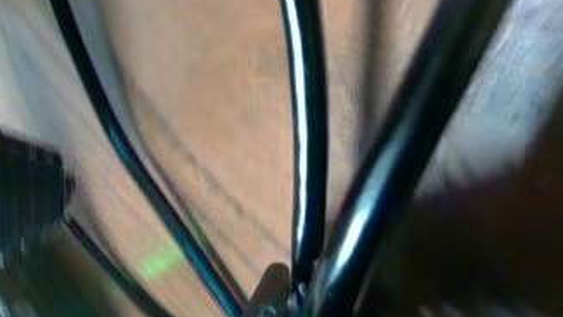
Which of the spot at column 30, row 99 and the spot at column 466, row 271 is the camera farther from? The spot at column 30, row 99.
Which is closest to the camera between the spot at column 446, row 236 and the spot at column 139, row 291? The spot at column 446, row 236.
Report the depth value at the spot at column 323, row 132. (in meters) ~0.082m.
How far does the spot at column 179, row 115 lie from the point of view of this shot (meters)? ~0.120m.
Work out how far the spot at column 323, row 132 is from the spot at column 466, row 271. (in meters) ~0.027m.
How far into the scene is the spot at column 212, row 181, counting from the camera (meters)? ~0.119m.
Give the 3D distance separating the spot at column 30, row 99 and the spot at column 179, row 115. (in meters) ~0.113m.
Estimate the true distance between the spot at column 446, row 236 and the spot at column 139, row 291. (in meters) ~0.142m.
